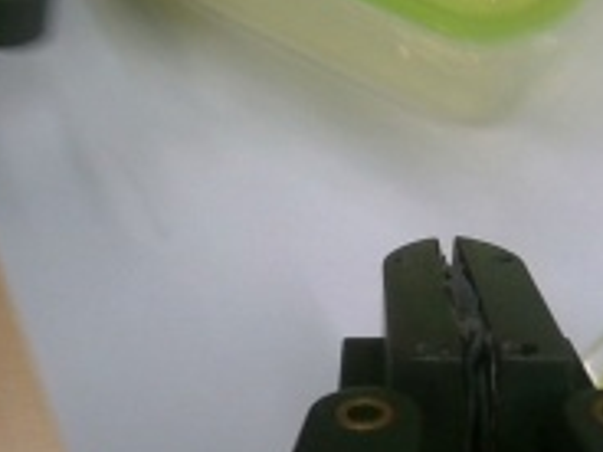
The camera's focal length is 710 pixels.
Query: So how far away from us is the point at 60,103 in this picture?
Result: approx. 23.2 cm
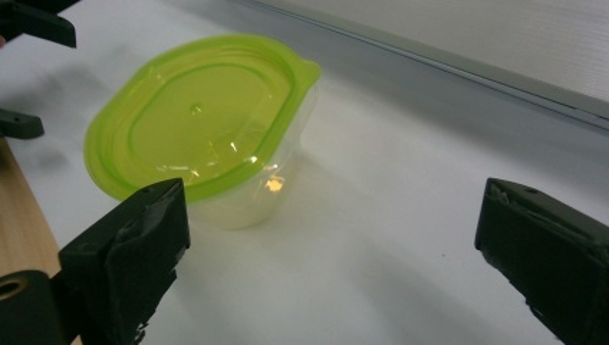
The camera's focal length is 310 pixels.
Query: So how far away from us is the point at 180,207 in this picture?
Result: approx. 8.5 cm
